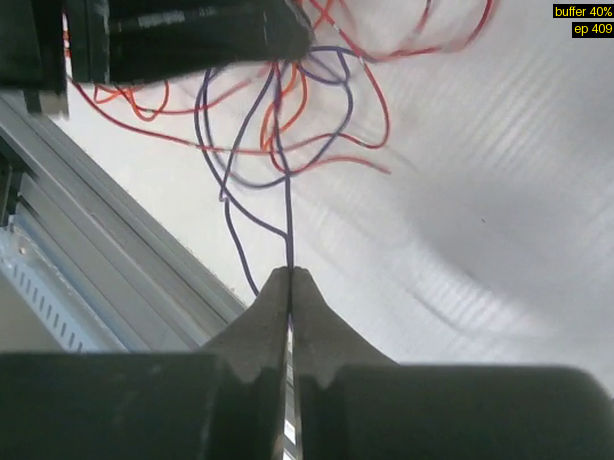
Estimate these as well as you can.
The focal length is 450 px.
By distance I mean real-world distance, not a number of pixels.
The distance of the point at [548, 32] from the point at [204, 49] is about 0.128 meters.
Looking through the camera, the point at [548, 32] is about 0.169 meters away.
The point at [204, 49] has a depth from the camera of 0.153 meters.
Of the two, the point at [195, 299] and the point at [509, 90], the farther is the point at [195, 299].
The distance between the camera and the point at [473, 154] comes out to 0.188 meters.
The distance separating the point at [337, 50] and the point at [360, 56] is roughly 0.012 meters.
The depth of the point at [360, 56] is 0.203 meters.
